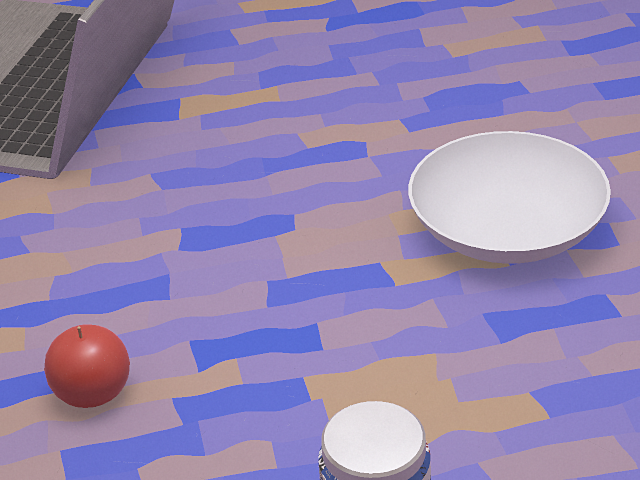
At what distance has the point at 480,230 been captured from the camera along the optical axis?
4.252 ft

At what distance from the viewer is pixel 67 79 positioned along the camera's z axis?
4.317ft

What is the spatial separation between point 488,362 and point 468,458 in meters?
0.11

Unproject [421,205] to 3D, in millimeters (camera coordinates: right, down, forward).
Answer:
(90, -31, 1290)

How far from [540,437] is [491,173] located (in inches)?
12.61

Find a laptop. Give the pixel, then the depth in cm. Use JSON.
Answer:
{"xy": [44, 70], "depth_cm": 153.7}

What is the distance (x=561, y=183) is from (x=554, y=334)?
0.19m

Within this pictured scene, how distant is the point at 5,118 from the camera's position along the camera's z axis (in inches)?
57.83

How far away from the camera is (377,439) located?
0.95 m

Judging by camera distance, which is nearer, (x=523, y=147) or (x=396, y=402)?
(x=396, y=402)

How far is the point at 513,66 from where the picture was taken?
1.51m

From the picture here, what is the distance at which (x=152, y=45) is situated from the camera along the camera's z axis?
1582mm

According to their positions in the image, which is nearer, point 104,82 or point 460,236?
point 460,236

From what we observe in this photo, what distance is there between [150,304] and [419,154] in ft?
1.04

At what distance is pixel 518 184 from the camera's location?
4.388ft

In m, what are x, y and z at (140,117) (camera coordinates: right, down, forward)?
(-0.182, -0.125, 1.478)

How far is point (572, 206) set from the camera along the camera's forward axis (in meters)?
1.30

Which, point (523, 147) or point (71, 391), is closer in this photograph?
point (71, 391)
